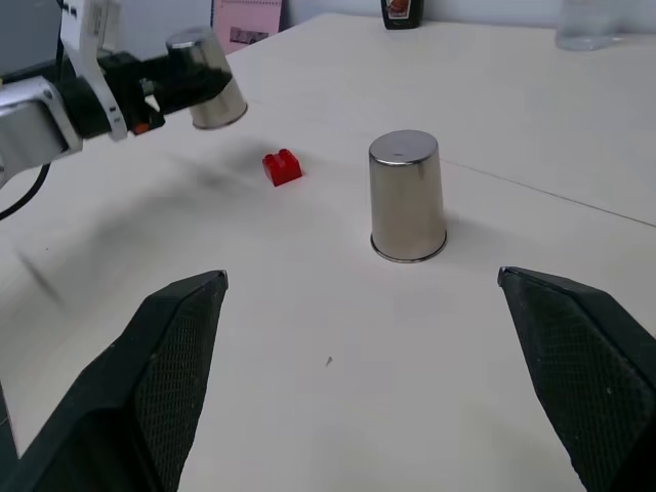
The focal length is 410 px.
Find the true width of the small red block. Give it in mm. It measures about 33 mm.
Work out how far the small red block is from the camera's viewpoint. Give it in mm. That's 403 mm.
